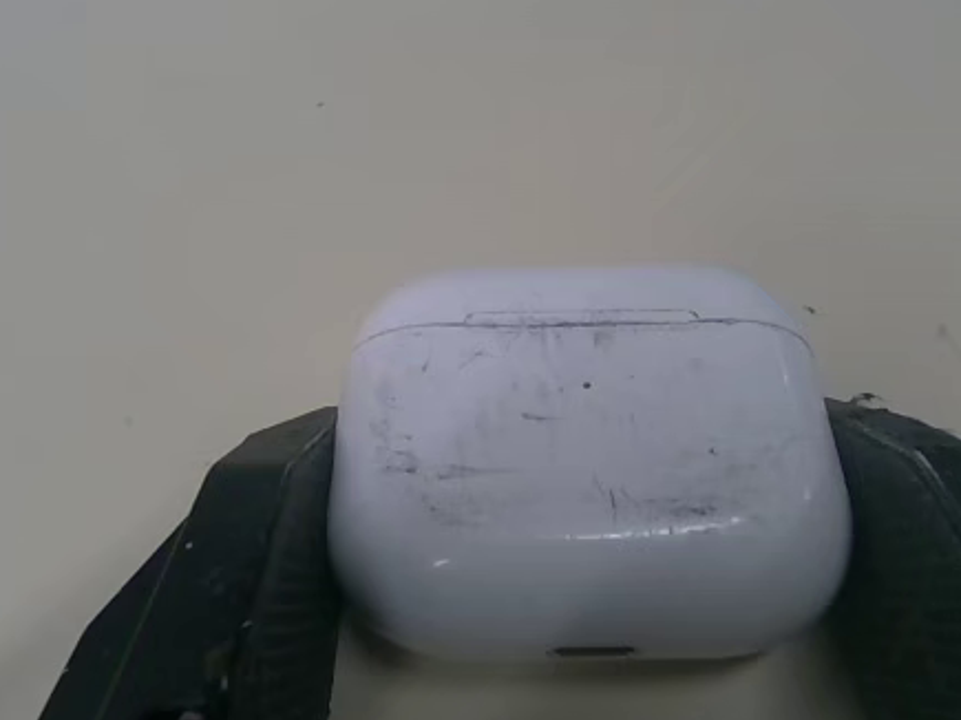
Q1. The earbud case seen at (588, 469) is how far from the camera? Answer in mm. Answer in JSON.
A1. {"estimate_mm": 79}

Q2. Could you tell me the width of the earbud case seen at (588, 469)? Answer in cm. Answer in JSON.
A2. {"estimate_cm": 4.8}

